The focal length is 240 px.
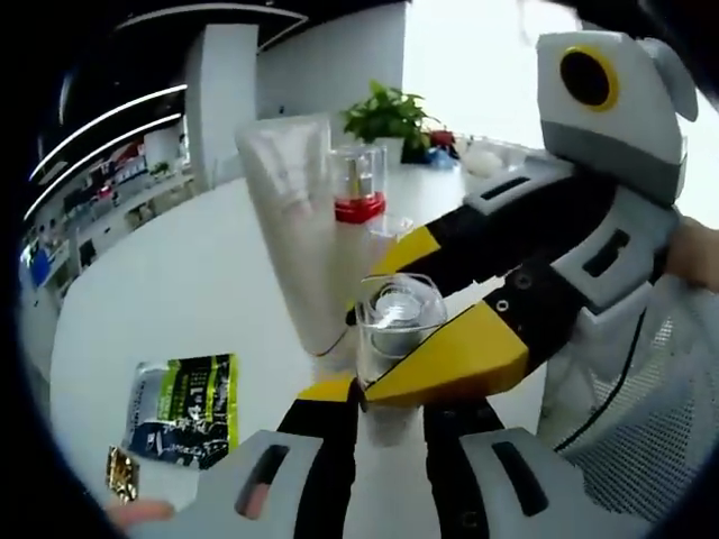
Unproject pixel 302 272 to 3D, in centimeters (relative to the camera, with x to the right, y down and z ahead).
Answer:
(-4.3, -0.2, 12.4)

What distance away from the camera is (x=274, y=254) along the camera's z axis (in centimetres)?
11.1

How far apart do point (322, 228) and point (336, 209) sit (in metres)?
0.02

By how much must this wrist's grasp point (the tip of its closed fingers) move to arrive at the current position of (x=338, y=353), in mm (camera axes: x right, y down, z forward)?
(-32, 10, 53)

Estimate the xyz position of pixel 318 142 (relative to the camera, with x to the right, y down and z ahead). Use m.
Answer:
(-0.035, -0.072, 0.110)

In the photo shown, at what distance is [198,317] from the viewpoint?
22.7 centimetres

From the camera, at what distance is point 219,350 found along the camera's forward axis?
0.637ft

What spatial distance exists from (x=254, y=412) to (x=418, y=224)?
0.40 m

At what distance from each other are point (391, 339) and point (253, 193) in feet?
0.28

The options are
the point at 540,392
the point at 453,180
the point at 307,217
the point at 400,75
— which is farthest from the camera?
the point at 400,75

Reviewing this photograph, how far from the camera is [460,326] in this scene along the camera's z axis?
0.06 meters

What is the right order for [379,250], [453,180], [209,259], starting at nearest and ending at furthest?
[379,250] → [209,259] → [453,180]

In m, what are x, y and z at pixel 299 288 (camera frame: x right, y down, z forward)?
(-0.047, 0.007, 0.128)

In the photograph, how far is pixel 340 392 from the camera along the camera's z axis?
0.285 ft

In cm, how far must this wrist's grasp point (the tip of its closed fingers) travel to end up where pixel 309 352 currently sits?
6.8

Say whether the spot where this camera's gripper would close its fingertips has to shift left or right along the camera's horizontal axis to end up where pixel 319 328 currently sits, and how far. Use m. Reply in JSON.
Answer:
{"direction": "left", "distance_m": 0.040}

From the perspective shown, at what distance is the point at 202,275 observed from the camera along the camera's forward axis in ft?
0.97

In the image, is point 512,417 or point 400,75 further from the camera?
point 400,75

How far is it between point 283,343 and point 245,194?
649 millimetres

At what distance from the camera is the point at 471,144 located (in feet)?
4.43

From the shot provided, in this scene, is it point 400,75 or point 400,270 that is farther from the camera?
point 400,75

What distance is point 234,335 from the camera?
0.697ft

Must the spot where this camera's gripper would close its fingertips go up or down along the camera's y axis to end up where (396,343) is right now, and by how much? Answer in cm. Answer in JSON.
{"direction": "up", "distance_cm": 2.8}

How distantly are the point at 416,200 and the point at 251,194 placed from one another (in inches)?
19.88

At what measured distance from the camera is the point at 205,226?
1.493ft

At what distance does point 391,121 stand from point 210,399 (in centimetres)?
90.5

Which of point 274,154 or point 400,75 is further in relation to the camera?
point 400,75
